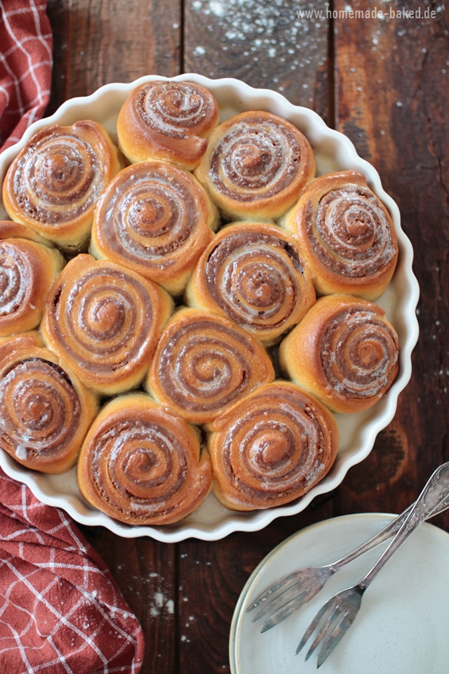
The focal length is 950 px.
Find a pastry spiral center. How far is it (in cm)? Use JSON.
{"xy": [254, 279], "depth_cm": 56.1}
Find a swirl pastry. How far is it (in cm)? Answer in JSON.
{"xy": [104, 322], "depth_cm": 55.7}
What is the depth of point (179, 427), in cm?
56.4
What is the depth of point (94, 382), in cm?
56.4
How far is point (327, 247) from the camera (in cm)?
57.5
